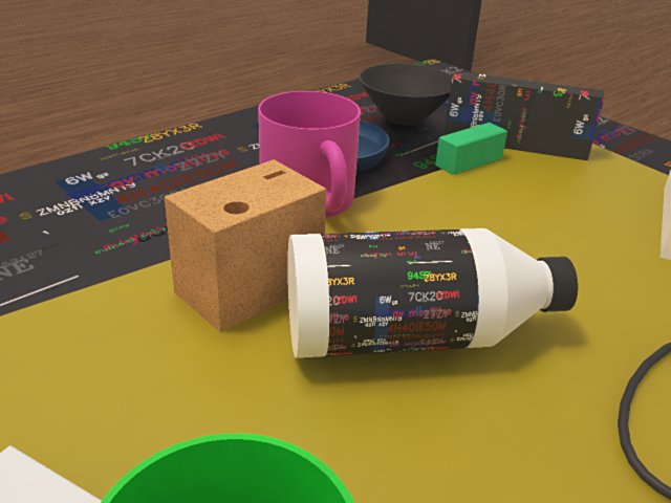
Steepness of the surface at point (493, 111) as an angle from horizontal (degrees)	90 degrees
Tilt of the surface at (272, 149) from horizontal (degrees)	90 degrees
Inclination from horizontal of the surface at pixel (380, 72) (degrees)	60 degrees
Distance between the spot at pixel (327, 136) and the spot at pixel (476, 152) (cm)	16 cm
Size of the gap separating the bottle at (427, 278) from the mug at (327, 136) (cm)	7 cm
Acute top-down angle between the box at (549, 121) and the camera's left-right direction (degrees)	15 degrees
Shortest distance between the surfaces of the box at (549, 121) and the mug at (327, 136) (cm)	13 cm
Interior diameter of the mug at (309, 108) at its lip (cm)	7 cm
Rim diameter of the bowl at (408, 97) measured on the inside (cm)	9 cm
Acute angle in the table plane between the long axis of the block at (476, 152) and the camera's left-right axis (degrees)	37 degrees
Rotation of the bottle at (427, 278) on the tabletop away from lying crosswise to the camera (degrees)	8 degrees
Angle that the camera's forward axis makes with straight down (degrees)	57 degrees
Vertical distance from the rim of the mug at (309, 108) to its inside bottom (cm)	6 cm
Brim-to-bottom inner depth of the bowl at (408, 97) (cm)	3 cm
